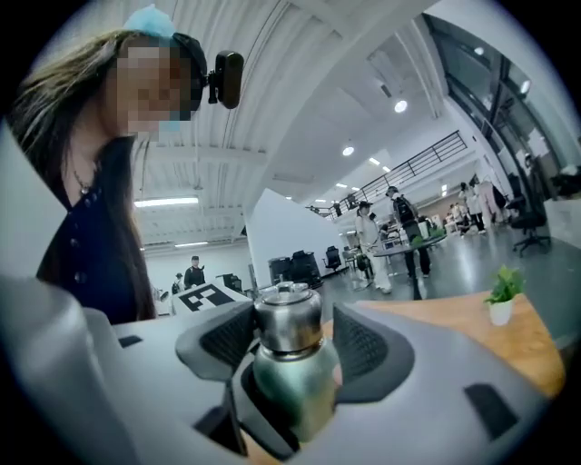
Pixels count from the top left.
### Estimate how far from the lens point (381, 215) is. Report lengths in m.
approximately 4.19 m

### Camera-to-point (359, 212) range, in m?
approximately 2.16 m

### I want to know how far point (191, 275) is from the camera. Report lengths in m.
approximately 2.39 m

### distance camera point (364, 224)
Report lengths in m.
approximately 2.12 m

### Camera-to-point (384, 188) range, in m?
approximately 4.40 m

